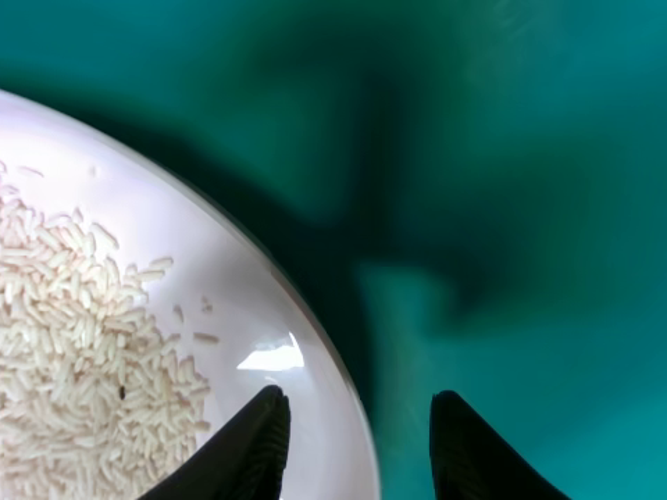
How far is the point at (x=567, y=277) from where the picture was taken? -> 0.104 m.
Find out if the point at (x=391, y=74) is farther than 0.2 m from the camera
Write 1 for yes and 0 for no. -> 0
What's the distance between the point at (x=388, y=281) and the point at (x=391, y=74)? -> 0.047 m.
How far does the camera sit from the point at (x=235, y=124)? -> 0.101 m.
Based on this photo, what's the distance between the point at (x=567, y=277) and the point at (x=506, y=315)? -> 0.017 m.
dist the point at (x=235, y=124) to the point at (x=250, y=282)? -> 0.035 m.
